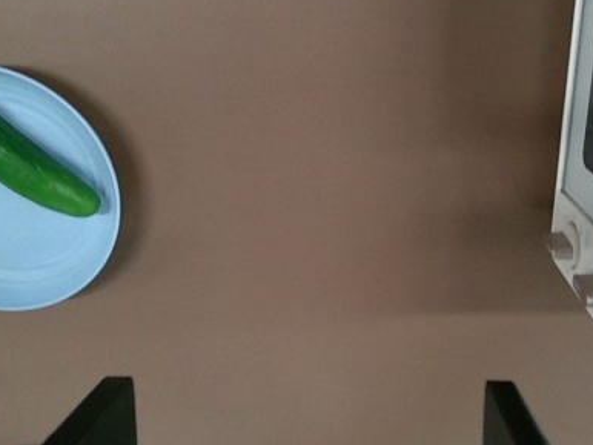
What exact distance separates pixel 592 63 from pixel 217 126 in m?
0.31

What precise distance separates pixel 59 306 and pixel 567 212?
0.48 metres

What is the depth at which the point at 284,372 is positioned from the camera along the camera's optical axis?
61.6cm

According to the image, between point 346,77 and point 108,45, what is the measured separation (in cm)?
20.2

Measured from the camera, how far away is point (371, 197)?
53.8 cm

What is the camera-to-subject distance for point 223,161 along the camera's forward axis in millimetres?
537

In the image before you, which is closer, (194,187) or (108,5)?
(108,5)

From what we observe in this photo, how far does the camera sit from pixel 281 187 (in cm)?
54.2

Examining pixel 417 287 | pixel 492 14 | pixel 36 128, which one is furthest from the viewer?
pixel 417 287

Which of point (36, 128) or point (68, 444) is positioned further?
point (36, 128)

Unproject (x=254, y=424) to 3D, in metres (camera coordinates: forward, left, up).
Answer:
(0.643, 0.042, -0.210)

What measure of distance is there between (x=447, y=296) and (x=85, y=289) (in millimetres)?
349

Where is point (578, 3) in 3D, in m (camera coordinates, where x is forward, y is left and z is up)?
(0.435, -0.222, 0.173)

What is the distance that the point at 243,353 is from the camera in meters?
0.61

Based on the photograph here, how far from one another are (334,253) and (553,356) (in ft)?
0.82

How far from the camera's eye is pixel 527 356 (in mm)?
589

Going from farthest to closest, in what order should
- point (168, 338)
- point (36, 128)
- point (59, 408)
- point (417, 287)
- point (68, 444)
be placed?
point (59, 408)
point (168, 338)
point (417, 287)
point (36, 128)
point (68, 444)

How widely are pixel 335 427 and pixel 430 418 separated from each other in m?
0.10

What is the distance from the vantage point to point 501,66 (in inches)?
19.05

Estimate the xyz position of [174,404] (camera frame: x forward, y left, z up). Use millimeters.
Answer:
(640, 124, -186)

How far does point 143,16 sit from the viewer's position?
494 mm

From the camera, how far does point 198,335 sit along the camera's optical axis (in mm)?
607

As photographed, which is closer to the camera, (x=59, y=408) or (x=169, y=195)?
(x=169, y=195)
